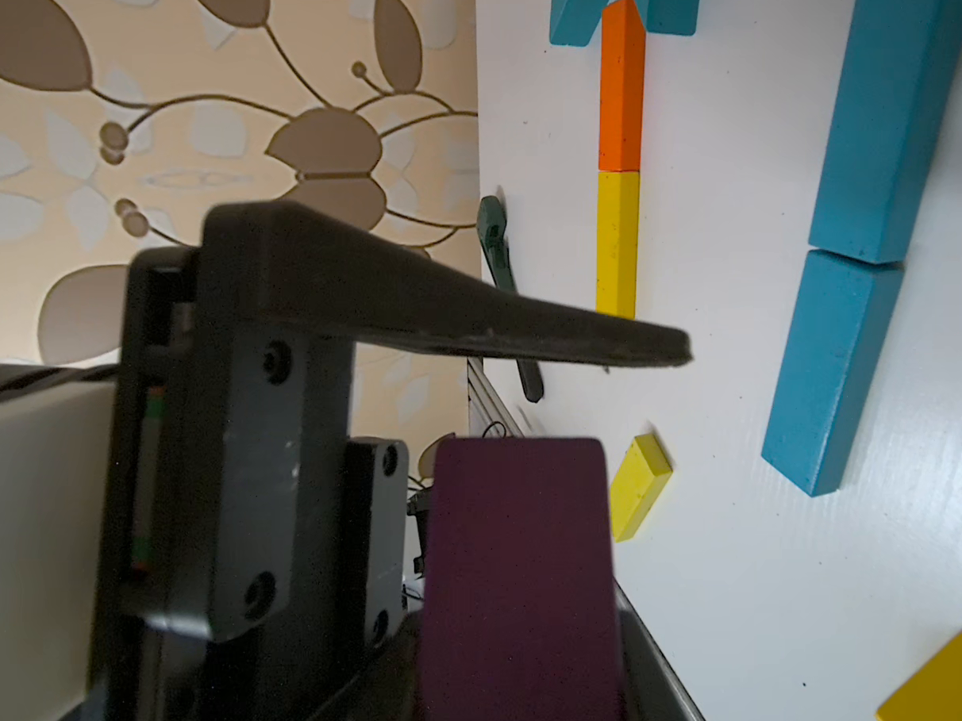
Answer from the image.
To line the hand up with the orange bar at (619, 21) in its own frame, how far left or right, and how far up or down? It's 57 millimeters right and 105 millimeters up in the gripper's frame.
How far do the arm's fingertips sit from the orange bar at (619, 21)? The gap is 302 millimeters.
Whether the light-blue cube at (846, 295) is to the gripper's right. yep
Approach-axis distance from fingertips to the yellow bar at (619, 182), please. That'd be 257 millimeters.
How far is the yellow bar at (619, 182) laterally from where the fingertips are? Close to 61 millimeters right.
